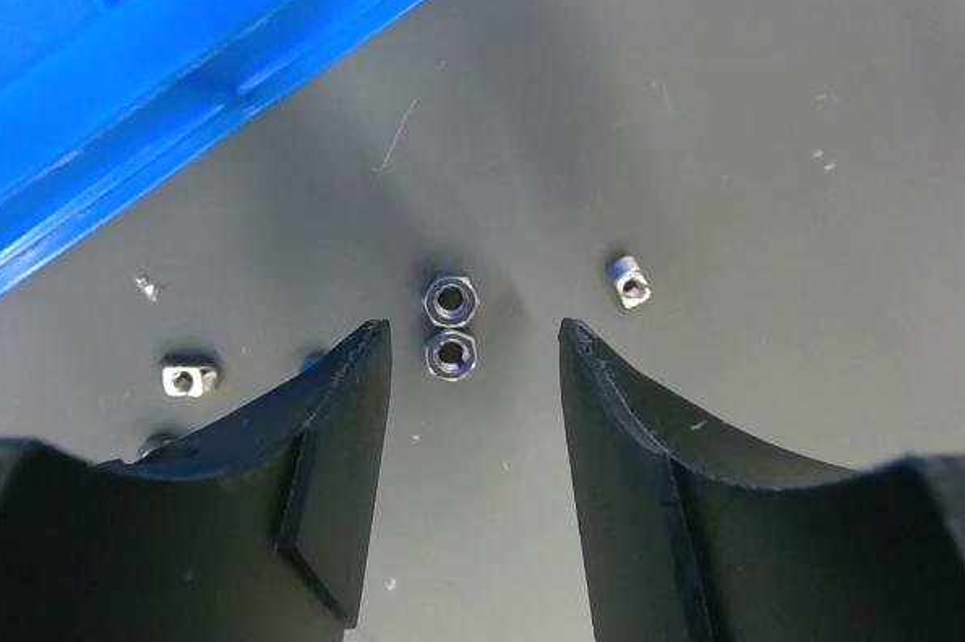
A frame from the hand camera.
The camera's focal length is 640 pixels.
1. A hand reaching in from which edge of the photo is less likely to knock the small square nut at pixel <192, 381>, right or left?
right
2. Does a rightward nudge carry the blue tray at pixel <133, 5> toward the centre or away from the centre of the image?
toward the centre
